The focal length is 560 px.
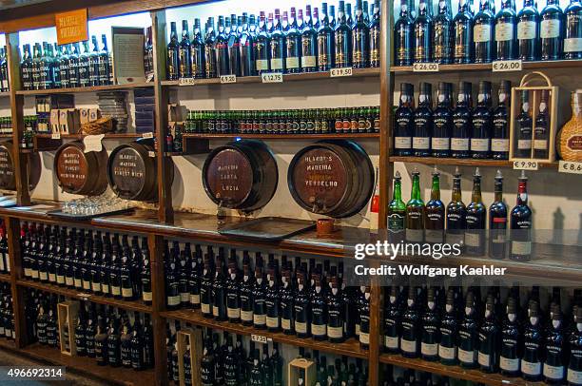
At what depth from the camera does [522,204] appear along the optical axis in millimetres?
2443

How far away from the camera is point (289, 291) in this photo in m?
3.14

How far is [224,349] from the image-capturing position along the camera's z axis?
3535mm

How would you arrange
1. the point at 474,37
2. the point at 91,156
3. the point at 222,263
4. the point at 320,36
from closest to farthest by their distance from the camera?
the point at 474,37 → the point at 320,36 → the point at 222,263 → the point at 91,156

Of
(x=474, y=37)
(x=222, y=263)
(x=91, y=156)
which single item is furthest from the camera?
(x=91, y=156)

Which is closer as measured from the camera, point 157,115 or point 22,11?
point 157,115

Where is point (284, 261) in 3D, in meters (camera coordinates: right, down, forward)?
(-0.03, 0.38, 3.12)

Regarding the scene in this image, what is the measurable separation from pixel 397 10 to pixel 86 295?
2.74 meters

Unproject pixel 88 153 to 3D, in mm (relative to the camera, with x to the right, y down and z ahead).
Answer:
(-1466, -286, 4070)

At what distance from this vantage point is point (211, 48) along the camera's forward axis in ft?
10.7

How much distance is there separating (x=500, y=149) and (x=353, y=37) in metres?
0.93

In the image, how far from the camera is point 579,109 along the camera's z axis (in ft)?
7.50

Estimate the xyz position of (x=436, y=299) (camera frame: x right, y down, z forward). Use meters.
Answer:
(0.71, 0.52, 2.73)

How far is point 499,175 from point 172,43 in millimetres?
2045

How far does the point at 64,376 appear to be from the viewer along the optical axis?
387 centimetres

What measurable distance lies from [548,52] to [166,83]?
2081 millimetres

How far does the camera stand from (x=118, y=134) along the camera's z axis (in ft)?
12.2

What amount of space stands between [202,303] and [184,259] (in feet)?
1.18

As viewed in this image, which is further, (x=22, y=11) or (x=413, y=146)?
(x=22, y=11)

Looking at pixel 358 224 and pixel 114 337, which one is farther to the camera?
pixel 114 337

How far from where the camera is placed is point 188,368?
3527 mm

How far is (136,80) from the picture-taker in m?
3.60

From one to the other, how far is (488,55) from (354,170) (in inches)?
34.5
